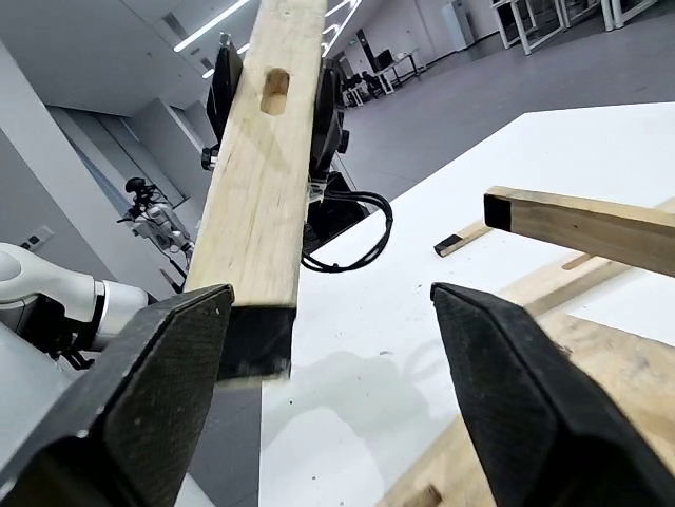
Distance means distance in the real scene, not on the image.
Pixel [585, 330] and pixel [303, 402] are 0.288 m apart.
Between pixel [585, 330] and pixel [101, 283], the one that lies farther from the camera is pixel [101, 283].
The depth of pixel [624, 117] exceeds that of pixel [23, 376] by 0.253 m.
